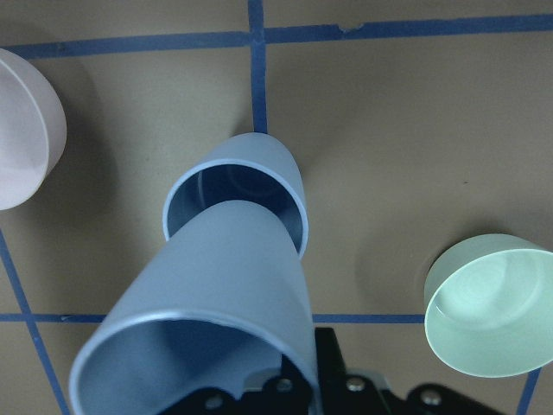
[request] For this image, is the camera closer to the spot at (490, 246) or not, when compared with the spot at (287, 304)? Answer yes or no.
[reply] No.
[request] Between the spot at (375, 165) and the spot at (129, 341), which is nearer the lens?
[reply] The spot at (129, 341).
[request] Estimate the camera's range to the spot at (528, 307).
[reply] 0.336 metres.
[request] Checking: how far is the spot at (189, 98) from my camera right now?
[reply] 0.288 metres.
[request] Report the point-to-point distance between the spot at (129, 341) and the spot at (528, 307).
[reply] 0.325 metres.
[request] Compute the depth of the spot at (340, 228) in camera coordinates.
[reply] 0.323 metres.
